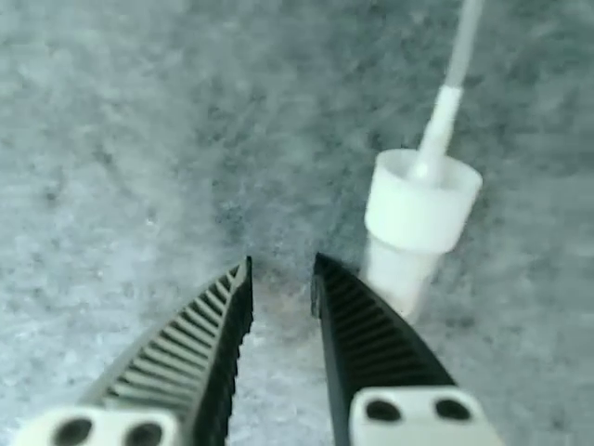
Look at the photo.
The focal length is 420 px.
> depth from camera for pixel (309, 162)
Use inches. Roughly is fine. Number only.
4
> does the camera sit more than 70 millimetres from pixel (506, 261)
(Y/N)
Y
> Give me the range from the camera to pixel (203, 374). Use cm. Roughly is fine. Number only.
9
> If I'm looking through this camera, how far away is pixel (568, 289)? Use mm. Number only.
130
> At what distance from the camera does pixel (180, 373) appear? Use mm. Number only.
87
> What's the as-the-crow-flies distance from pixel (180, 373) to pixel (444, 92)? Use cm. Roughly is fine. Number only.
9
